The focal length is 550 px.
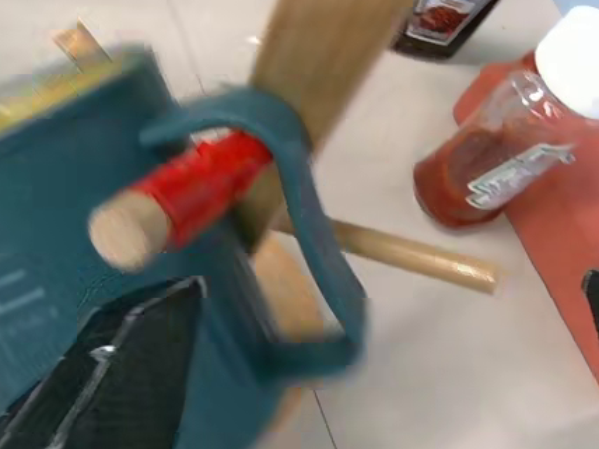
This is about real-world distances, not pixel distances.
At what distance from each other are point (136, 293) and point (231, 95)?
0.168 ft

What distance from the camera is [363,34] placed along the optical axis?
0.106 metres

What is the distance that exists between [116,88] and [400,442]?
207mm

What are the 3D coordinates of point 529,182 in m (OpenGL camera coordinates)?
(0.120, 0.022, -0.279)

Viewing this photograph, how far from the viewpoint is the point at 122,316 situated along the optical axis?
0.249 ft

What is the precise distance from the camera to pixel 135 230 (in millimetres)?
80

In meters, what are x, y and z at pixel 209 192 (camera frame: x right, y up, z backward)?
(-0.016, 0.006, -0.099)

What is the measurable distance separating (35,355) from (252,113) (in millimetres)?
64

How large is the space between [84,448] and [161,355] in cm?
2.1

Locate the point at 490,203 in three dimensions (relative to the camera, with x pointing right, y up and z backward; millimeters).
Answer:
(103, 11, -291)

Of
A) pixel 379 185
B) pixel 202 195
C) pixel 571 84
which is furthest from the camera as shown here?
pixel 379 185

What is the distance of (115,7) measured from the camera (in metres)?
0.345

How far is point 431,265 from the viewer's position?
0.485 feet

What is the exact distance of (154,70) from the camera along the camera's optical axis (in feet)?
0.379

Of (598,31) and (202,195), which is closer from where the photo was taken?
(202,195)

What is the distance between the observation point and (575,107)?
0.233 meters

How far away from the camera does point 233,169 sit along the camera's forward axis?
0.350 feet

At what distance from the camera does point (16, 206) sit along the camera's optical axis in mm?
100

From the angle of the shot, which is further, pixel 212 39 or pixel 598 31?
pixel 212 39

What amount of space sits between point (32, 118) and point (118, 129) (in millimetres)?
15

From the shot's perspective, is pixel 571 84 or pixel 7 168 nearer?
pixel 7 168

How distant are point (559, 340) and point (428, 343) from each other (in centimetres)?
8.6

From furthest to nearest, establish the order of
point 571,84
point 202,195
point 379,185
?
point 379,185 > point 571,84 > point 202,195
